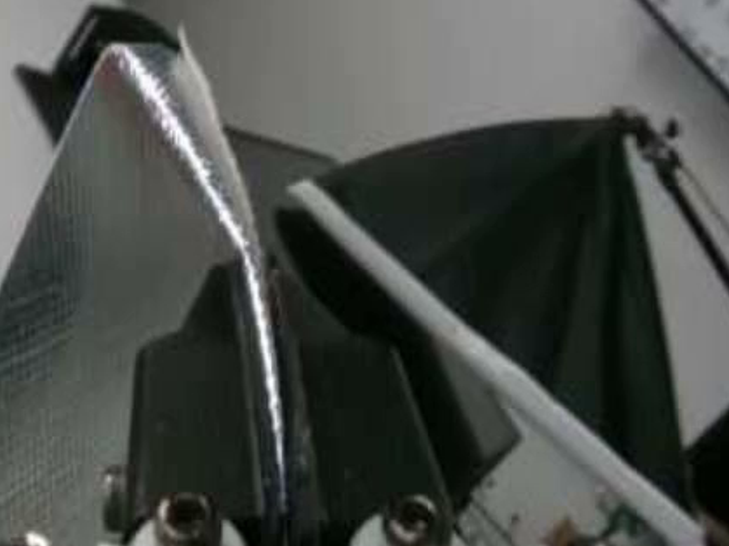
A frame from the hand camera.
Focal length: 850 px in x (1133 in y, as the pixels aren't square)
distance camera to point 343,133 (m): 2.92
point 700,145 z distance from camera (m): 2.58
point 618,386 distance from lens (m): 1.24
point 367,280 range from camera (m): 1.31
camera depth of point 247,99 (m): 3.04
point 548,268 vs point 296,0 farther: point 296,0
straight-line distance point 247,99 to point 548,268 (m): 1.93
